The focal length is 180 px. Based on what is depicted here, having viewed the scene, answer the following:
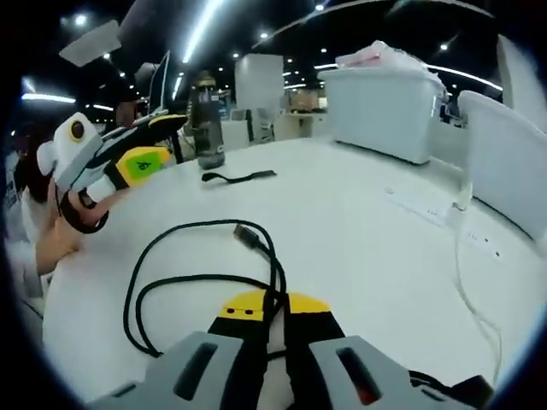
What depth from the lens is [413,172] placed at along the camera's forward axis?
1.204 ft

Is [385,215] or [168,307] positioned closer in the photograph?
[168,307]

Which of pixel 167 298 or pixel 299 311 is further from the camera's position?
pixel 167 298

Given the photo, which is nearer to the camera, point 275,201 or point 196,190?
point 275,201

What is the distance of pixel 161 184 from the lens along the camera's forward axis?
1.161ft

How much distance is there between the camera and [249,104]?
13.435 feet

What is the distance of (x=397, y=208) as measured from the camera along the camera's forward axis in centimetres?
22.9

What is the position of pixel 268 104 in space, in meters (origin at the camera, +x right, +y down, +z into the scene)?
(-0.334, -2.630, 4.197)

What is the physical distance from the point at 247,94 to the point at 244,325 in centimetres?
493.6

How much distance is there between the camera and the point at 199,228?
20.8 centimetres

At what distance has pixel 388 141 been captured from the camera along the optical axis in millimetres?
456

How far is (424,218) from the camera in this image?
0.204m

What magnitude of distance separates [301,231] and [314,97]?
4.352 metres

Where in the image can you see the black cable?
(202, 278)

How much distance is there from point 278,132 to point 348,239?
148.23 inches

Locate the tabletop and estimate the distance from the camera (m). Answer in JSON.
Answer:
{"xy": [342, 222], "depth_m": 0.210}

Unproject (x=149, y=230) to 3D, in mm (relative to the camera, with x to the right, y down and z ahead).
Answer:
(-187, 35, 203)

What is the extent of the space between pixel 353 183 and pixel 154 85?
876 mm

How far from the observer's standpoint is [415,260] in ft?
0.468
